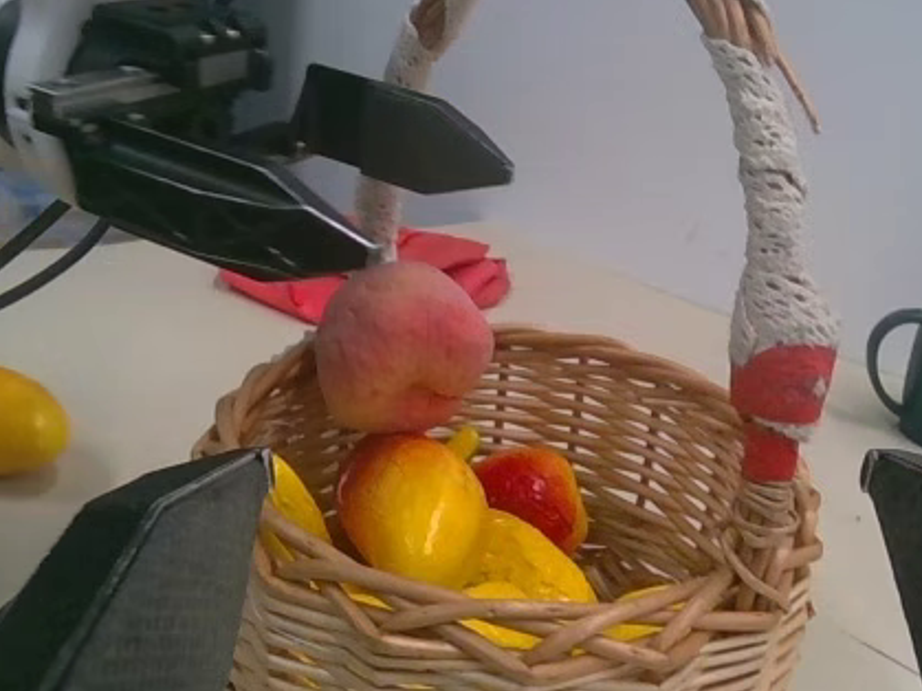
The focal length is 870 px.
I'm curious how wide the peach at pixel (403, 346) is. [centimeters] I'd estimate 5.8 cm.
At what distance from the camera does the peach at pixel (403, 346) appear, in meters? Looks like 0.273 m.
